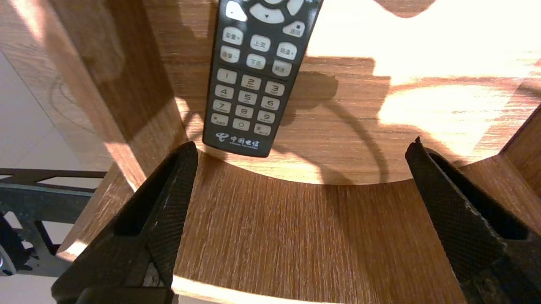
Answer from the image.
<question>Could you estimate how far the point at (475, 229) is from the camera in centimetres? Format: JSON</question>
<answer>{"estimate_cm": 7.6}</answer>
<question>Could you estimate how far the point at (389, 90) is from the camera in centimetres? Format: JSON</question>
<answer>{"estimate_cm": 18.0}</answer>
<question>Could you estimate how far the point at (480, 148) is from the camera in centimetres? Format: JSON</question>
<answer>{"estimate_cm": 21.3}</answer>
